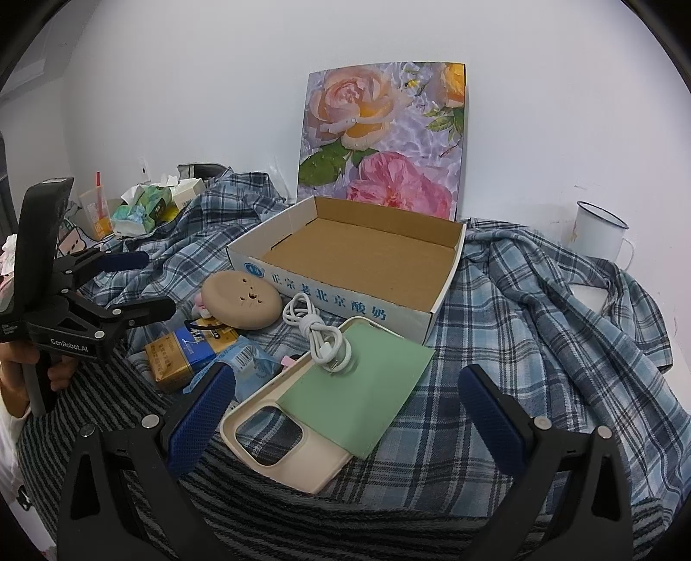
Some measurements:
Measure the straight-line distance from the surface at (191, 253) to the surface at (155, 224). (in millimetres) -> 211 millimetres.
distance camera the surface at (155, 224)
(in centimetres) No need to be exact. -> 45 centimetres.
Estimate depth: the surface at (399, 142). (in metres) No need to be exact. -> 0.38 metres.
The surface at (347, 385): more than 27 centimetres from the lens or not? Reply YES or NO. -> NO.
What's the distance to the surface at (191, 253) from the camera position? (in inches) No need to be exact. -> 14 inches.
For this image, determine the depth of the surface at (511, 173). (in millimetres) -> 389 millimetres.
